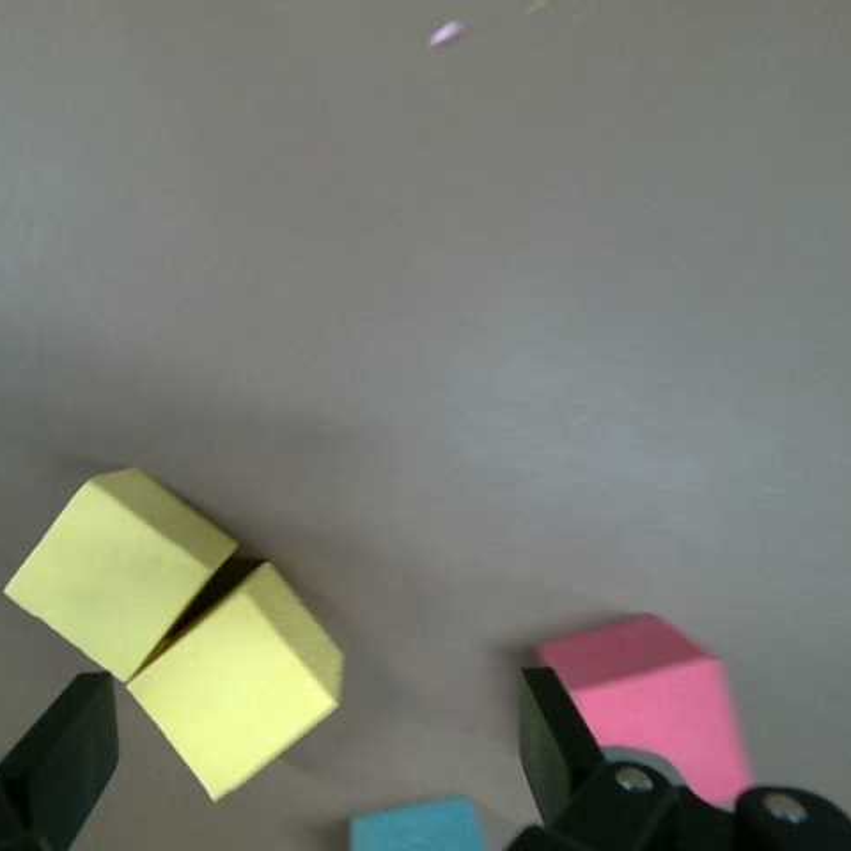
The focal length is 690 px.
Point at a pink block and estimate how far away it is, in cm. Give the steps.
Location: (646, 687)
Endpoints: (623, 745), (694, 646)
Apparent size = sqrt((694 - 623)^2 + (745 - 646)^2) = 122 px
Physical size ≈ 5.2 cm
Depth = focal length * physical size / apparent size = 690 * 5.2 / 122 = 29.4 cm
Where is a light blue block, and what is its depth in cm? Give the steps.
Location: (437, 825)
Endpoints: (351, 823), (477, 823)
Apparent size = 477 - 351 = 126 px
Physical size ≈ 5.9 cm
Depth = focal length * physical size / apparent size = 690 * 5.9 / 126 = 32.3 cm
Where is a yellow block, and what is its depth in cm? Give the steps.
Location: (247, 681)
Endpoints: (195, 625), (290, 742)
Apparent size = sqrt((290 - 195)^2 + (742 - 625)^2) = 151 px
Physical size ≈ 5.9 cm
Depth = focal length * physical size / apparent size = 690 * 5.9 / 151 = 27.0 cm
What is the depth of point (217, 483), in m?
0.33
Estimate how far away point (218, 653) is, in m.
0.27
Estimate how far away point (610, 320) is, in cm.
32.4
